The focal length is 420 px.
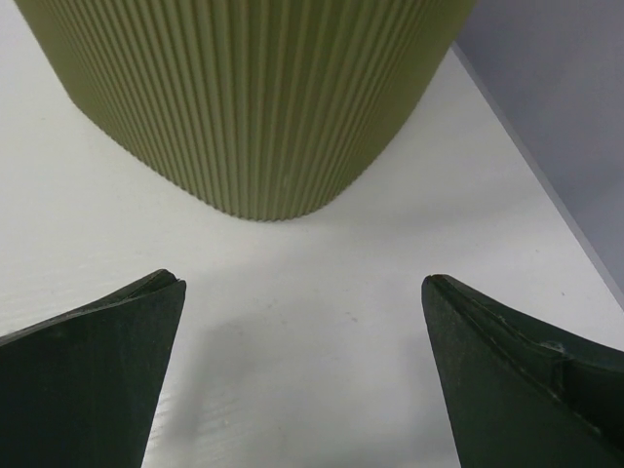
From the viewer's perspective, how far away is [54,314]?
185 millimetres

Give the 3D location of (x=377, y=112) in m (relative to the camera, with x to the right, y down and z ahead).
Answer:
(0.029, -0.054, 0.187)

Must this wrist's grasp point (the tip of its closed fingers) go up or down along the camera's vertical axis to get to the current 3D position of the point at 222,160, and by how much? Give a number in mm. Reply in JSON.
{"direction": "up", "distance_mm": 50}

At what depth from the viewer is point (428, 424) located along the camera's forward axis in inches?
7.43

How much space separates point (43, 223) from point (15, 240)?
14mm

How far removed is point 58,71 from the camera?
21.8 centimetres

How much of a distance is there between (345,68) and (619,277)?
0.799 ft

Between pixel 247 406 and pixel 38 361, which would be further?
pixel 247 406

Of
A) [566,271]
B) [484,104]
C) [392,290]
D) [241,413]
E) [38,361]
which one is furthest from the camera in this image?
[484,104]

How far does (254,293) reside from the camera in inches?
8.08

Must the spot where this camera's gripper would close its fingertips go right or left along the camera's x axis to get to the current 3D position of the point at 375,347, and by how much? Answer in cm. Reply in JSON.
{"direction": "right", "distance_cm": 3.5}

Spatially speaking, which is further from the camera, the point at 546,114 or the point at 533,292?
the point at 546,114

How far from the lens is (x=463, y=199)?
25.6 cm

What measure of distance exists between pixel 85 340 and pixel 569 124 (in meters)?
0.321

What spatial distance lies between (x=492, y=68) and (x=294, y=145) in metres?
0.250

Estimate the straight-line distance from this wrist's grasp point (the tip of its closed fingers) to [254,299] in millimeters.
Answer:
61

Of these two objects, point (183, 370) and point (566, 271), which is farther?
point (566, 271)

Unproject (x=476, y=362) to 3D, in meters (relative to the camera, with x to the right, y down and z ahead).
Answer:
(0.041, 0.032, 0.105)

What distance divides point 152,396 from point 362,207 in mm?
153

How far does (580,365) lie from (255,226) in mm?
173

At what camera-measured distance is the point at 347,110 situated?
16.5 centimetres

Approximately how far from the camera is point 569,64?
0.288m

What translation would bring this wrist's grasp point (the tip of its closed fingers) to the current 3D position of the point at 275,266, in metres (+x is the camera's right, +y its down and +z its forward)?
(-0.015, -0.001, 0.065)

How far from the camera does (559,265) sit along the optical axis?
0.801 ft

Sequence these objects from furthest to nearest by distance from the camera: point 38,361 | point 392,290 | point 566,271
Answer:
point 566,271
point 392,290
point 38,361

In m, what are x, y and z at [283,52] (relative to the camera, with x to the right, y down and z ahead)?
(-0.009, -0.055, 0.127)

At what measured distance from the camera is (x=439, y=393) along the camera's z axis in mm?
196
